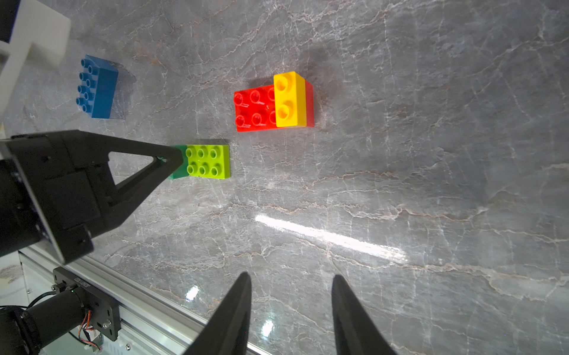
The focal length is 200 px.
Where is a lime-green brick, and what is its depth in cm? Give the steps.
Pixel: (208, 158)
Opposite edges: (207, 145), (207, 177)
Size in the image = 177 − 145 = 32 px
Actual size ≈ 3.0 cm
Depth = focal length × actual size ÷ size in the image = 200 × 3.0 ÷ 32 = 18.8 cm
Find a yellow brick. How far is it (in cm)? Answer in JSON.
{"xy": [289, 82], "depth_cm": 12.8}
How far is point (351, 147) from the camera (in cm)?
15.6
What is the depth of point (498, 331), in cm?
13.5
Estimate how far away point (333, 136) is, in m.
0.16
